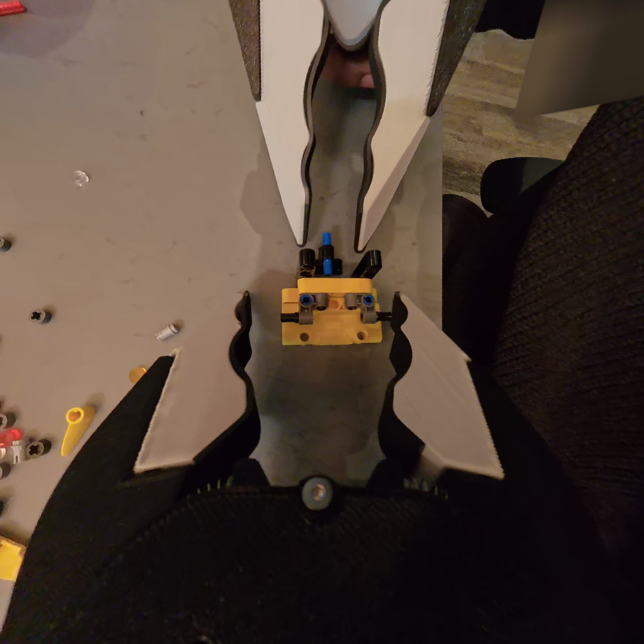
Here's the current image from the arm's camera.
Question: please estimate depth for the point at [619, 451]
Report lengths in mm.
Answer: 134 mm

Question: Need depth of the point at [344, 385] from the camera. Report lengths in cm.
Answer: 15.3 cm

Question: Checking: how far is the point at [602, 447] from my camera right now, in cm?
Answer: 13.9 cm

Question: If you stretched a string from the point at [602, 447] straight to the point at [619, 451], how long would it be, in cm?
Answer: 0.6 cm

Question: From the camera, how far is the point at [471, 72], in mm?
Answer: 1262 mm

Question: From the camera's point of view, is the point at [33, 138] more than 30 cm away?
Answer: no

